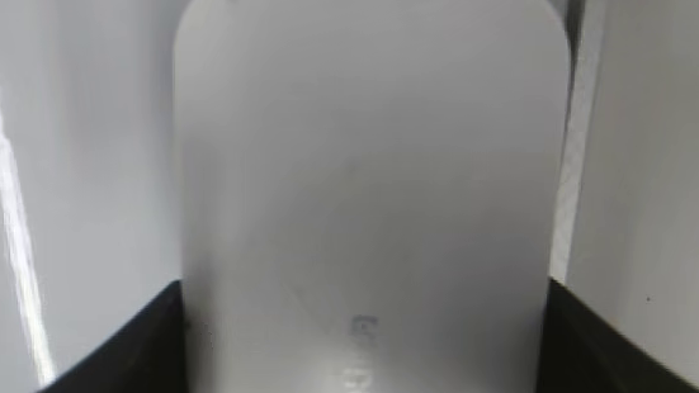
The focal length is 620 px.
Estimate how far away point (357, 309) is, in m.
0.10
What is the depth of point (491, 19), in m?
0.09
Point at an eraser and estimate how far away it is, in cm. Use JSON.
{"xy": [363, 161], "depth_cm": 9.7}
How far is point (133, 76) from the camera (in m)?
0.14
